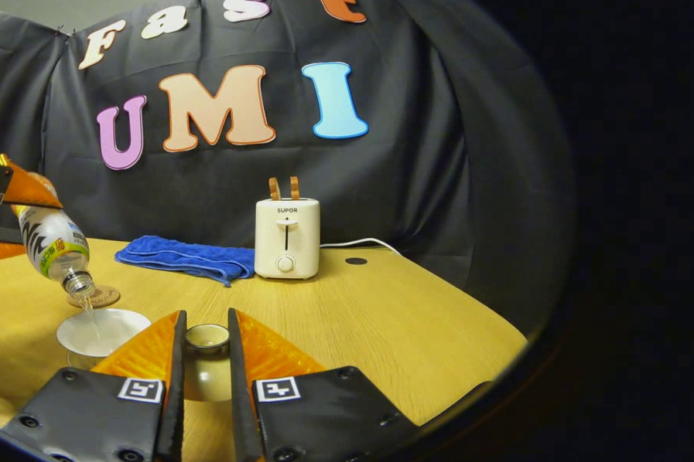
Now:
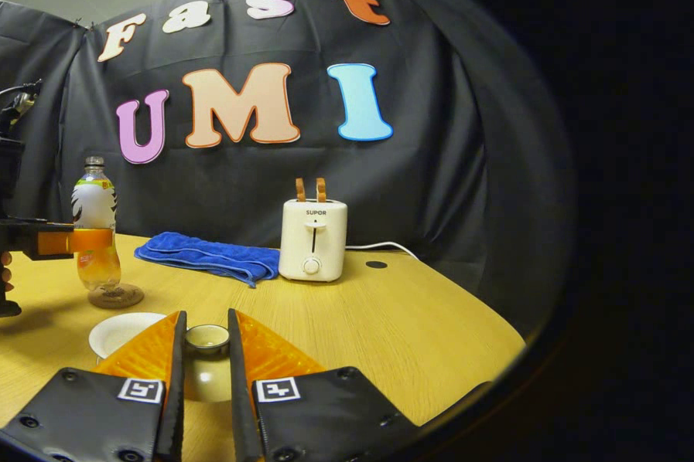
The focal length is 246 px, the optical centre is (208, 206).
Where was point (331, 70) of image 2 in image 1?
[306, 70]
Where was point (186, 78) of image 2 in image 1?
[162, 83]
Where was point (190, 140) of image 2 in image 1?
[167, 144]
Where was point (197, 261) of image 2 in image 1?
[174, 262]
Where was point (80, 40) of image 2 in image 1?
[61, 47]
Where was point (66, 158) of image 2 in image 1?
[48, 166]
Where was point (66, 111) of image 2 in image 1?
[48, 119]
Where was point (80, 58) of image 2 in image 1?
[62, 65]
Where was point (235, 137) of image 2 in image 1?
[211, 139]
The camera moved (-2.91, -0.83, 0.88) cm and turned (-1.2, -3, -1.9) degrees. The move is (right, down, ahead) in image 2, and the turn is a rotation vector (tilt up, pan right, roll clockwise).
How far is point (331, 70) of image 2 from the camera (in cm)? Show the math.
In image 1: (306, 70)
Lens distortion: too large to triangulate
Estimated depth ≈ 62.9 cm
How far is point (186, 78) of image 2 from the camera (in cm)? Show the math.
In image 1: (162, 83)
Lens distortion: too large to triangulate
Estimated depth ≈ 83.4 cm
